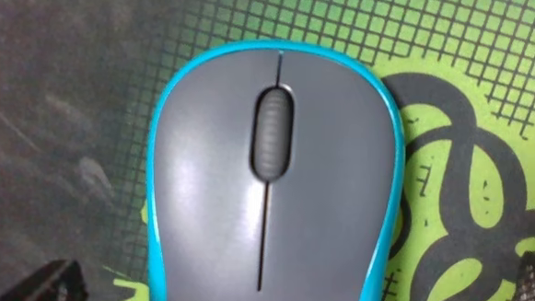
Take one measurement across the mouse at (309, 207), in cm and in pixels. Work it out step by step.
Actual size ≈ 5.3 cm
Edges: (147, 207), (399, 207)
Apparent size = 399 - 147 = 252 px
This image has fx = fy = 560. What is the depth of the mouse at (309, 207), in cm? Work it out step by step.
Distance = focal length × actual size / apparent size = 560 × 5.3 / 252 = 11.8 cm
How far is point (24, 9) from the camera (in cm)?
13.6
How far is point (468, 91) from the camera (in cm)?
13.4
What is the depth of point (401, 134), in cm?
11.9
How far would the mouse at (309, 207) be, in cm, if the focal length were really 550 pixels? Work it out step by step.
Distance = focal length × actual size / apparent size = 550 × 5.3 / 252 = 11.6 cm
